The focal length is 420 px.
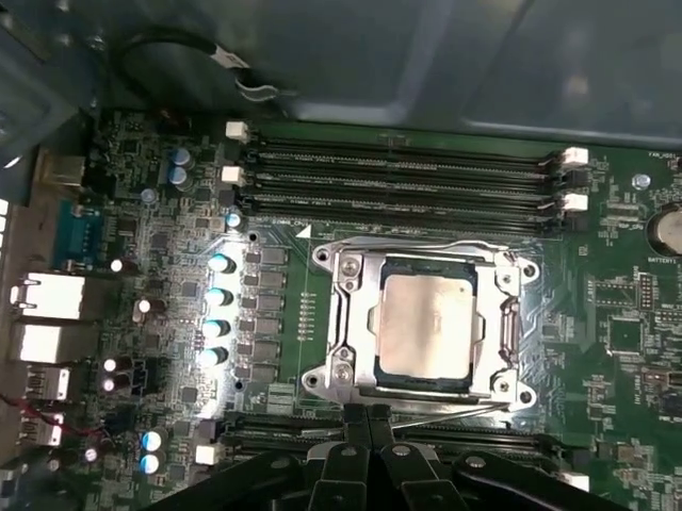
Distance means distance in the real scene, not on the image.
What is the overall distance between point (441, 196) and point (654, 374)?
124 millimetres

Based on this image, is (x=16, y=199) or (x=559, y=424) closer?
(x=16, y=199)

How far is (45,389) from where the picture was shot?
0.556 ft

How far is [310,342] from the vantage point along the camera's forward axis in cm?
18.7

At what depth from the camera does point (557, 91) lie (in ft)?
0.53

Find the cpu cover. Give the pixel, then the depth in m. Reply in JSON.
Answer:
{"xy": [362, 309], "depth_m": 0.183}

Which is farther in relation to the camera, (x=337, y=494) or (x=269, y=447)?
(x=269, y=447)

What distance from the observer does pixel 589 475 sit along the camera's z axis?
18.2cm

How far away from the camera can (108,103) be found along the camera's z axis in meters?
0.20

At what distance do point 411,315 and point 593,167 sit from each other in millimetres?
112

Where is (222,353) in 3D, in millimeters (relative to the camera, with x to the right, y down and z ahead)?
(-51, 41, 185)

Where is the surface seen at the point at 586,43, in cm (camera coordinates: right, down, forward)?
(7.8, -6.9, 13.2)

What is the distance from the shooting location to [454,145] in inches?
7.73

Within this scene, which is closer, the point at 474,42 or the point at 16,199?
the point at 474,42

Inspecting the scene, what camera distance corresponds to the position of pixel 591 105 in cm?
16.9

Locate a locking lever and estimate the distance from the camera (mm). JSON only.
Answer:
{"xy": [448, 418], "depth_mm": 183}

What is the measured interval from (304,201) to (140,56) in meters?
0.09

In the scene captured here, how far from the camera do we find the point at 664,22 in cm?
12.1

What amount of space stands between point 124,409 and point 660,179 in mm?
267

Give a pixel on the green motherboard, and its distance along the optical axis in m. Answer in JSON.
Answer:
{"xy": [629, 320], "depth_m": 0.190}
